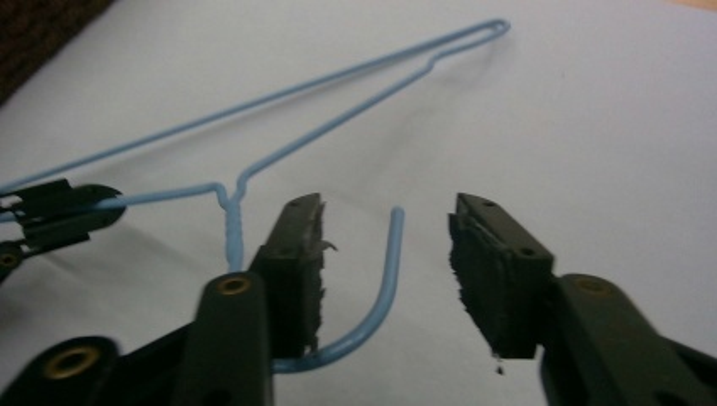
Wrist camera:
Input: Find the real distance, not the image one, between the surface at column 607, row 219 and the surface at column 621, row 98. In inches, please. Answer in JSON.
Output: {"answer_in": 3.3}
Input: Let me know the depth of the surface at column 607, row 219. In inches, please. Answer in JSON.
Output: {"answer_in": 7.9}
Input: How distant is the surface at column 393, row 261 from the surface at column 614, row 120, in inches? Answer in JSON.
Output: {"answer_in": 6.4}
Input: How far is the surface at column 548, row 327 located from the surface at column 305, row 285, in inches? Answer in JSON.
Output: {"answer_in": 1.9}
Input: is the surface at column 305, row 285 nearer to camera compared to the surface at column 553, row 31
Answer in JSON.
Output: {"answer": true}
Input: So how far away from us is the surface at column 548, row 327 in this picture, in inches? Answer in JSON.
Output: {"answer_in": 2.8}
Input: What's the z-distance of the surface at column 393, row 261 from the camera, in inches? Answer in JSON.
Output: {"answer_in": 7.9}
